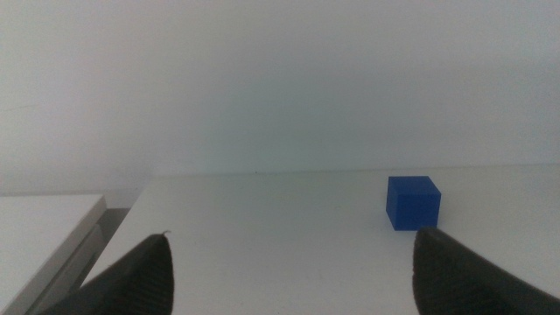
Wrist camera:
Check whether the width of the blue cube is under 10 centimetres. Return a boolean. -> true
